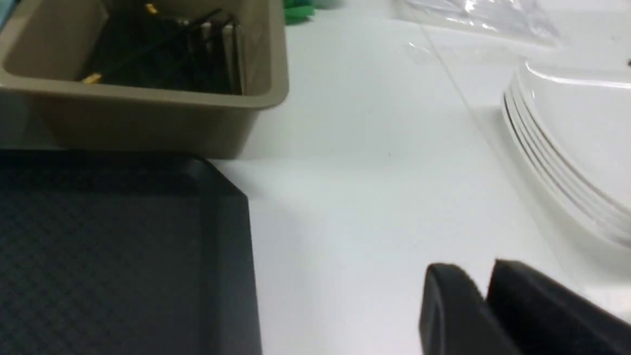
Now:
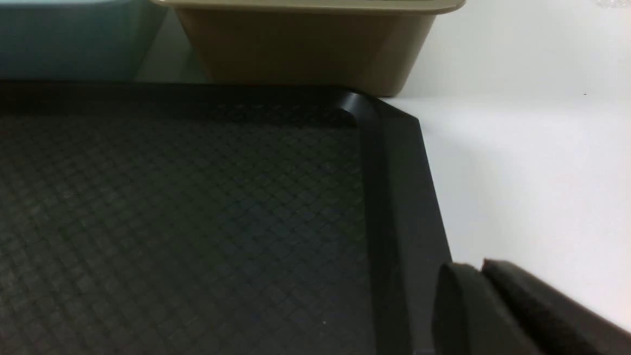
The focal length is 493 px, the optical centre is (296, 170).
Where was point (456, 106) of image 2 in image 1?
[287, 169]
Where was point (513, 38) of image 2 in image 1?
[340, 95]
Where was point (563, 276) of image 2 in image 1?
[352, 333]
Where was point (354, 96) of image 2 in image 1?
[195, 164]
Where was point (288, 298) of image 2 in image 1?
out of view
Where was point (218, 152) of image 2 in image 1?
[62, 227]
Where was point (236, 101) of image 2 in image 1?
[81, 167]
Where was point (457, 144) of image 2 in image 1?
[284, 209]
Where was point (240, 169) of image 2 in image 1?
[85, 246]
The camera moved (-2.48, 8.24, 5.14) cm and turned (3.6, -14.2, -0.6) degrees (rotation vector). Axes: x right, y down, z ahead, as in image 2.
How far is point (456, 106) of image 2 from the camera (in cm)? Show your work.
Match in image 1: (287, 169)
Lens distortion: small
Without the rotation = (287, 169) rotated by (-3.6, 14.2, 0.6) degrees = (411, 201)
Parallax in y = 201 − 106 = 95 px
Pixels from centre = 201 − 170 = 31 px
Depth = (focal length × move down − pixels from centre × move ahead) ÷ parallax = (493 × 8.24 − 31 × 5.14) ÷ 95 = (4062.32 − 159.34) ÷ 95 = 3902.98 ÷ 95 = 41.1 cm
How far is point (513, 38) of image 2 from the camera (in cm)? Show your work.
Match in image 1: (340, 95)
Lens distortion: small
Without the rotation = (340, 95) rotated by (-3.6, 14.2, 0.6) degrees = (468, 124)
Parallax in y = 124 − 38 = 86 px
Pixels from centre = 124 − 170 = -46 px
Depth = (focal length × move down − pixels from centre × move ahead) ÷ parallax = (493 × 8.24 − (-46) × 5.14) ÷ 86 = (4062.32 − (-236.44)) ÷ 86 = 4298.76 ÷ 86 = 50.0 cm
